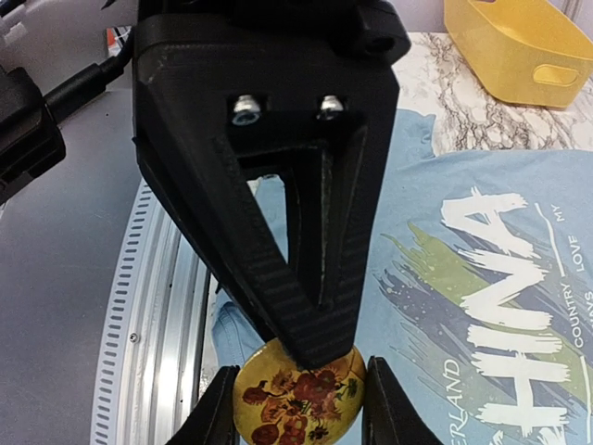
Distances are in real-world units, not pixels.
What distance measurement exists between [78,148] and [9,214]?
0.20 metres

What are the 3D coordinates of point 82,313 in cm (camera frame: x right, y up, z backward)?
(-25.7, -11.6, -33.0)

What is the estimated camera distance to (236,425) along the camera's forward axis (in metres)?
0.06

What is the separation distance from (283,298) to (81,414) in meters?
0.37

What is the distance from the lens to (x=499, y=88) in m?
0.37

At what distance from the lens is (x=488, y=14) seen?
483 mm

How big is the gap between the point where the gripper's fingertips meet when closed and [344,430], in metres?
0.02

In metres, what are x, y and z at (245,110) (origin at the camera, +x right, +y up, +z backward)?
(-0.009, 0.023, -0.065)

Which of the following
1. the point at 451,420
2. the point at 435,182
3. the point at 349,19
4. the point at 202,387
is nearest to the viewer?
the point at 349,19

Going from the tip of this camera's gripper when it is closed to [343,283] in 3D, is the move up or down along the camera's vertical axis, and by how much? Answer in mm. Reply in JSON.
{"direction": "up", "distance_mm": 36}

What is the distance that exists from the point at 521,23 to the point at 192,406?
844 millimetres

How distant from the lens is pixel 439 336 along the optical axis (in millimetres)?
258

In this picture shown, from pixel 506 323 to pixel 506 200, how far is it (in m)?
0.14

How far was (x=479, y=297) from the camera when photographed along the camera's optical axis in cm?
26.9

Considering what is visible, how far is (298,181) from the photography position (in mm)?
101

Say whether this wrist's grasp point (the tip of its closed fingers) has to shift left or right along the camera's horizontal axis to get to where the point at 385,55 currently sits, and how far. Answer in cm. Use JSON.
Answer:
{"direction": "right", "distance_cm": 2.5}

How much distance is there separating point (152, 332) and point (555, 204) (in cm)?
49.5

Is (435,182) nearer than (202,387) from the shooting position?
No

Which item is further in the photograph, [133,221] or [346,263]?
[133,221]

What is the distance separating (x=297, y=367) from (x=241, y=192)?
50 mm

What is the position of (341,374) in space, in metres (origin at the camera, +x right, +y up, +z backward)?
(0.015, -0.045, -0.086)

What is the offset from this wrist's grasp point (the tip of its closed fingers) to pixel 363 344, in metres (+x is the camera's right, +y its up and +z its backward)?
(0.065, -0.059, -0.172)

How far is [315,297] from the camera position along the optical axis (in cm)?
8.4

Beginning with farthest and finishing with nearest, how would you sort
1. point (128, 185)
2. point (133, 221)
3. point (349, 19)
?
point (128, 185), point (133, 221), point (349, 19)

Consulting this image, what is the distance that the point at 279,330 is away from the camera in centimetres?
7.3

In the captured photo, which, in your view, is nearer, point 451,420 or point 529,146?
point 451,420

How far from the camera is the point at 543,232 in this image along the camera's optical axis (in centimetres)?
28.6
